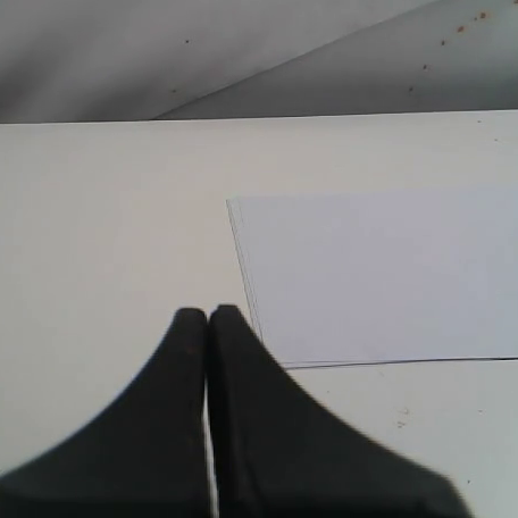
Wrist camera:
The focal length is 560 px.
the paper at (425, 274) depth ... 42.9 centimetres
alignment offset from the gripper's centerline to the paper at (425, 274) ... right: 16.8 centimetres, then down: 11.7 centimetres
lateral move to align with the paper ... right: 16.8 centimetres
